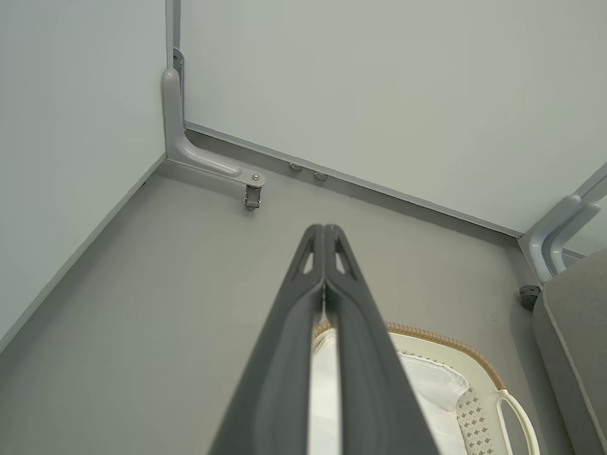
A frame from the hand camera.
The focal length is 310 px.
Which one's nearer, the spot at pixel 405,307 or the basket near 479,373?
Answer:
The basket near 479,373
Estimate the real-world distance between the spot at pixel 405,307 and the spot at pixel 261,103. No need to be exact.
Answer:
0.53 metres
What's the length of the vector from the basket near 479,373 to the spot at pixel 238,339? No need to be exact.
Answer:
0.37 metres
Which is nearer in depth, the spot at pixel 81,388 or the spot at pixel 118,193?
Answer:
The spot at pixel 81,388
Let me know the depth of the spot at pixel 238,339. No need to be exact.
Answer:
0.51 metres
